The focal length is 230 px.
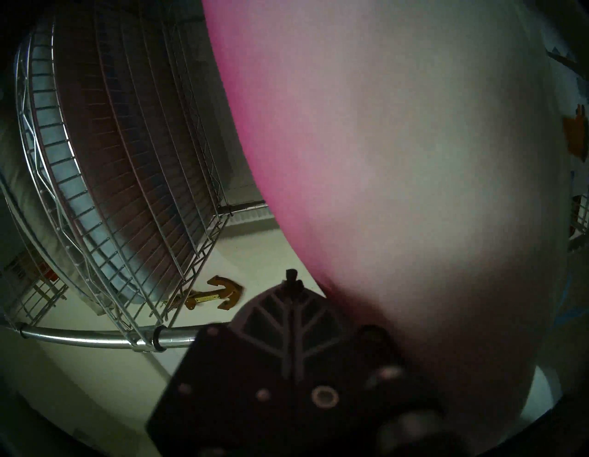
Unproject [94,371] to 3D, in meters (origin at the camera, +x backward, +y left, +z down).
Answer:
(-1.192, 1.370, 0.995)

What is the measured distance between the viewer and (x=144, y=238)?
0.309 metres

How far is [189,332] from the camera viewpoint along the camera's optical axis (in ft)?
0.821

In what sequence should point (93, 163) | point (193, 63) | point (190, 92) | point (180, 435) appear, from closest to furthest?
point (180, 435)
point (93, 163)
point (190, 92)
point (193, 63)

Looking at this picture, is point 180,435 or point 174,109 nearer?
point 180,435

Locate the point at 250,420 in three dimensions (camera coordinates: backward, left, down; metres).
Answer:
(-0.043, 0.009, 0.043)

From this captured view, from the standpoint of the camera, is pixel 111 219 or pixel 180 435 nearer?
pixel 180 435

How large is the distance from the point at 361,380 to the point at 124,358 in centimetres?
159.8

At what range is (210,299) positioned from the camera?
33.34 inches

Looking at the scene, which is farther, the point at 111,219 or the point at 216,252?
the point at 216,252

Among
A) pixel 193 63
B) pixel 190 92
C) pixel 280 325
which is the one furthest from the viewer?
pixel 193 63

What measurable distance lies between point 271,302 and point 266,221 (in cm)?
66.0

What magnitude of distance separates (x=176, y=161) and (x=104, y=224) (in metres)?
0.240

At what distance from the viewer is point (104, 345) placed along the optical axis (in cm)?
25.6

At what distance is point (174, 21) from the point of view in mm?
442

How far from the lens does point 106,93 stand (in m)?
0.249

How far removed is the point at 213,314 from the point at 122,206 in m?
0.766

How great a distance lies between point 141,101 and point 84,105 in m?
0.141

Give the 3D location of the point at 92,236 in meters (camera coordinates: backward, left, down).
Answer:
(-0.228, 0.235, 0.011)

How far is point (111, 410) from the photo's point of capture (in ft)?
4.855

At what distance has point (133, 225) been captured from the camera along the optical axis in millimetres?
289

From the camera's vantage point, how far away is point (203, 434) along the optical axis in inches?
1.52

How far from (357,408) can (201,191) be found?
555 mm
